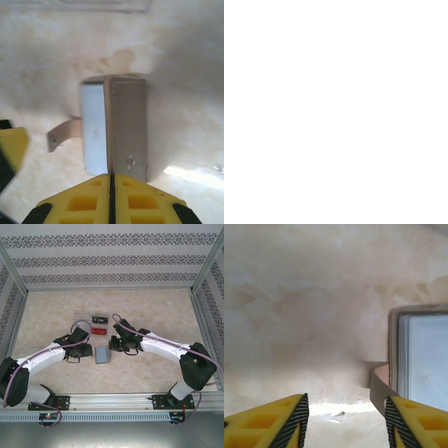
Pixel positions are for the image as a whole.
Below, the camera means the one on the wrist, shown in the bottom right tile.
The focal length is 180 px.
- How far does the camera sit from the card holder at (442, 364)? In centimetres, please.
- 14.1 cm
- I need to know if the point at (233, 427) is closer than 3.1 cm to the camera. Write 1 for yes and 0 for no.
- 0
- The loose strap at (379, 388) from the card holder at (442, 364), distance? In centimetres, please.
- 6.3 cm
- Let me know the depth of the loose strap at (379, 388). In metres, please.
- 0.117 m
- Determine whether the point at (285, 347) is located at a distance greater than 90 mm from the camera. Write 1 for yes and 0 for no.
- 1
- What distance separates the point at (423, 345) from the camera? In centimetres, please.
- 13.7 cm
